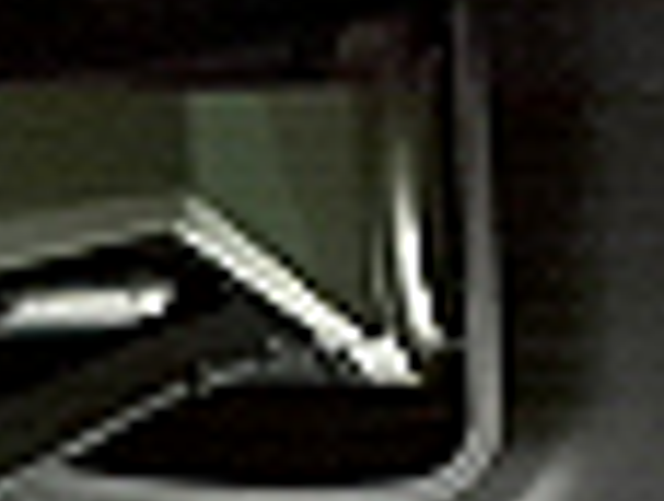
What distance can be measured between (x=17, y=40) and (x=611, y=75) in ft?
0.860

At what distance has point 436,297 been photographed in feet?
1.149

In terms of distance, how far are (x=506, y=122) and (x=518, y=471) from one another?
12.8 cm

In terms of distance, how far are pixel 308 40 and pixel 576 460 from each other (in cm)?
17.8

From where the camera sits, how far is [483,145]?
1.197 ft

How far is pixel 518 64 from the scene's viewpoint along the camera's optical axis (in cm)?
38.2

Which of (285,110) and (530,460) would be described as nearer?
(285,110)

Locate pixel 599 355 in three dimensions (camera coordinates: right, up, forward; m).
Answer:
(0.096, -0.038, 0.379)

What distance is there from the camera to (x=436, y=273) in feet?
1.148

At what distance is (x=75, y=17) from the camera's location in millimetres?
462

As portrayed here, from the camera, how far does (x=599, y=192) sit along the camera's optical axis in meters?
0.376

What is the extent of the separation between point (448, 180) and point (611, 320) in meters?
0.079

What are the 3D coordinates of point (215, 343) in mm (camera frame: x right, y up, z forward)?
(-31, -25, 275)

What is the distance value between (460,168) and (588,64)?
0.197 feet

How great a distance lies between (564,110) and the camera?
1.242 feet

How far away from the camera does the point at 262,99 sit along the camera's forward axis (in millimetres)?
278

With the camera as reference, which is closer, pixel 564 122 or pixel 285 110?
pixel 285 110

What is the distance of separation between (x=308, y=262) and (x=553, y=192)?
0.398 feet

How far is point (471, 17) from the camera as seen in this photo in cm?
37.2

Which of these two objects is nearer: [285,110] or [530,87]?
[285,110]

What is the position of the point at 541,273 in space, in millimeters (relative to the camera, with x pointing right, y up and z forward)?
(75, -9, 382)
